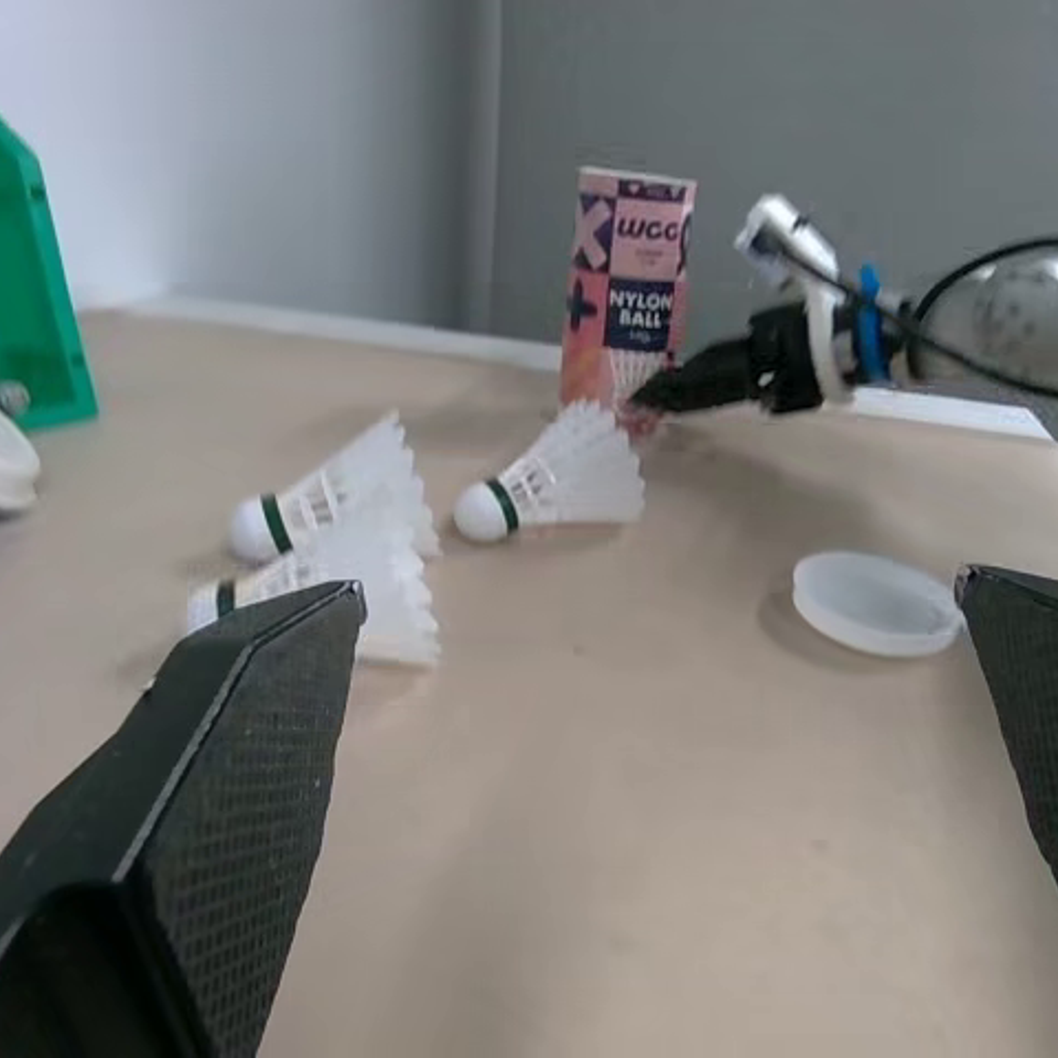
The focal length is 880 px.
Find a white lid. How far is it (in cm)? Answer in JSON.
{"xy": [871, 605], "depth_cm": 34.9}
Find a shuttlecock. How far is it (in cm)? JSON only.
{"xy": [578, 474], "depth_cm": 39.0}
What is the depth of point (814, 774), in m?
0.251
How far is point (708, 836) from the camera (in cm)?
22.5
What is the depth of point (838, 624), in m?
0.324
